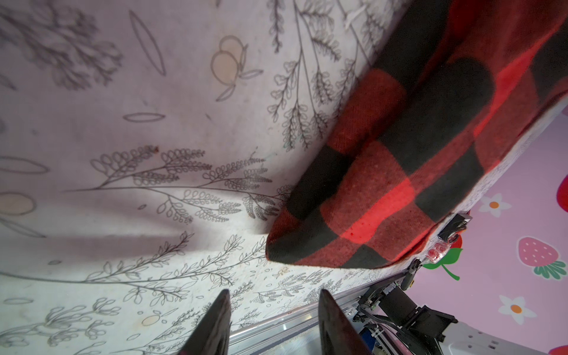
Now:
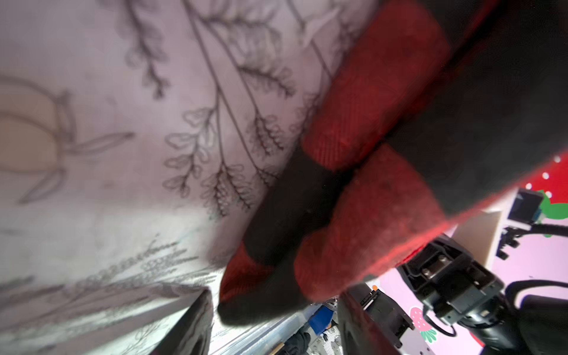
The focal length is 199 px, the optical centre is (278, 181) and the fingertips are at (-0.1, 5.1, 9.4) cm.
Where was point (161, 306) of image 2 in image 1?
[243, 221]
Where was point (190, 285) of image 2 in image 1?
[263, 210]
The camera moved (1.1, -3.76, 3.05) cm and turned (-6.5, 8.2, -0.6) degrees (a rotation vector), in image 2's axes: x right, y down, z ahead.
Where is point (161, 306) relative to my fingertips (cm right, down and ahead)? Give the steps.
In image 1: (243, 221)
Lens distortion: small
With the camera's turn undone = (243, 221) rotated by (6.5, -8.2, 0.6) degrees = (213, 198)
Parallax in y = 198 − 306 = -108 px
Pixels from centre = 198 − 181 = 17 px
Depth = (focal length × move down − pixels from centre × move ahead) ÷ parallax = (199 × (-3.76) − 17 × 3.05) ÷ (-108) = (-748.24 − 51.85) ÷ (-108) = -800.09 ÷ (-108) = 7.4 cm
Right of the camera ≈ -4.4 cm
Down from the camera ≈ 4.3 cm
From the fingertips = (right, down, depth) − fingertips = (-4.4, 4.3, 7.4) − (-0.1, 5.1, 9.4) = (-4.3, -0.8, -2.0) cm
Between the fingers? maybe
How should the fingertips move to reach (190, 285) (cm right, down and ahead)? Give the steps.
In image 1: (263, 210)
Lens distortion: small
With the camera's turn undone = (263, 210) rotated by (6.5, -8.2, 0.6) degrees = (234, 187)
Parallax in y = 187 − 285 = -98 px
Pixels from centre = 187 − 181 = 6 px
Depth = (focal length × move down − pixels from centre × move ahead) ÷ parallax = (199 × (-3.76) − 6 × 3.05) ÷ (-98) = (-748.24 − 18.3) ÷ (-98) = -766.54 ÷ (-98) = 7.8 cm
Right of the camera ≈ -3.4 cm
Down from the camera ≈ 3.8 cm
From the fingertips = (right, down, depth) − fingertips = (-3.4, 3.8, 7.8) − (-0.1, 5.1, 9.4) = (-3.3, -1.3, -1.6) cm
Between the fingers? no
